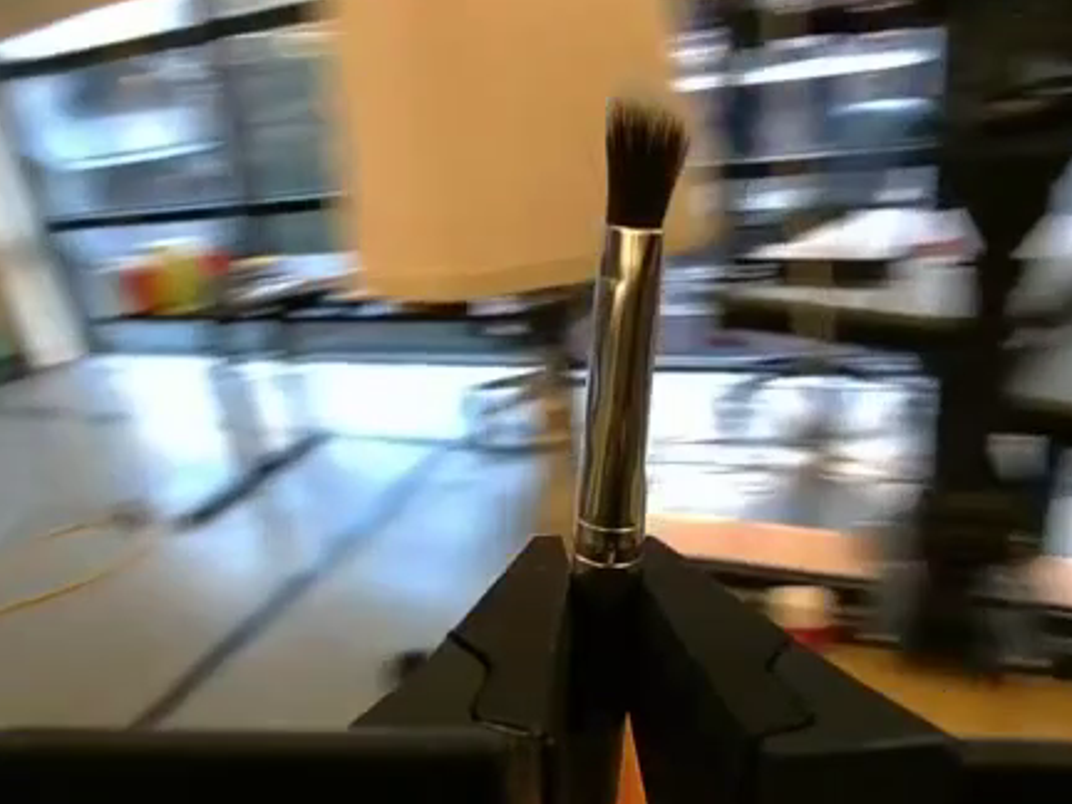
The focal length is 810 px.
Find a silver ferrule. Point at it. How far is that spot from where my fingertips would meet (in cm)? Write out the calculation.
Where the fingertips would meet: pixel (588, 573), depth ≈ 11.0 cm
Silver ferrule: pixel (609, 539), depth ≈ 8.8 cm
Forward = object depth - fingertip depth = 8.8 - 11.0 = -2.2 cm
Right of the fingertips ≈ 0.0 cm
Down from the fingertips ≈ -0.7 cm
Total distance = sqrt(forward^2 + right^2 + down^2) = sqrt((-2.2)^2 + 0.0^2 + (-0.7)^2) = 2.3 cm
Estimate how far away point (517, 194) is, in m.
0.451
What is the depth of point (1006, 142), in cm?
47.5
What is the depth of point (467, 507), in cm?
274.9
